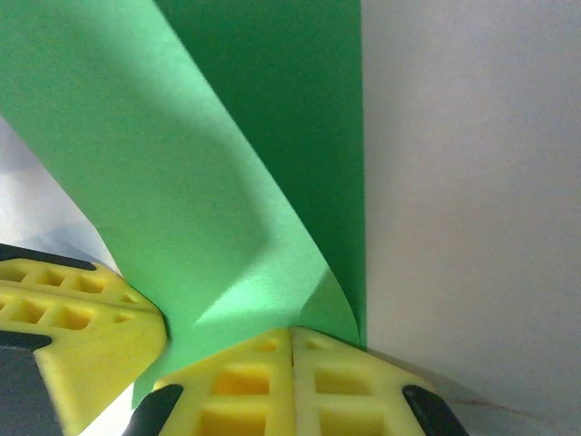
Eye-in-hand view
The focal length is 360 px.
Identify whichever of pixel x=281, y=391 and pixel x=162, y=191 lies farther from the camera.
pixel x=162, y=191
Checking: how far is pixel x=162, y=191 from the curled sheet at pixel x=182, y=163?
1.4 centimetres
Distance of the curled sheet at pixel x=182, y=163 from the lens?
9.3 centimetres
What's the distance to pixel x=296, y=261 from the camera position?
8.1 centimetres
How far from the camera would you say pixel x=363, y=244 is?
7.1 centimetres
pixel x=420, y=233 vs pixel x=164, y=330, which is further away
pixel x=164, y=330
